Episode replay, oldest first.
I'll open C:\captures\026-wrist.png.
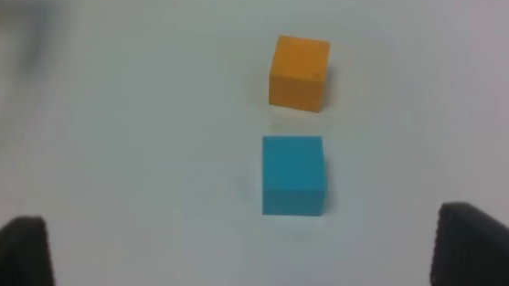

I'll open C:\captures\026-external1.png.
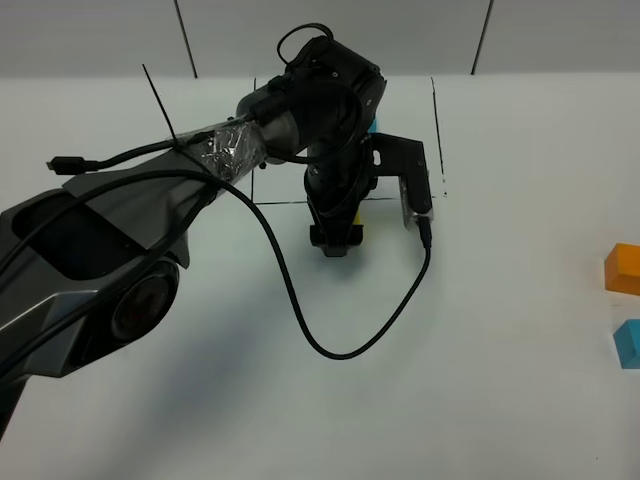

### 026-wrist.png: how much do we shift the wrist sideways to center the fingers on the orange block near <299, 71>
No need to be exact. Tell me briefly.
Roughly 7 centimetres right for the orange block near <299, 71>.

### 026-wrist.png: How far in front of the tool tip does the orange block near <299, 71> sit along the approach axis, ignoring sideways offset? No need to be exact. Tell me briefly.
Roughly 29 centimetres ahead of the tips.

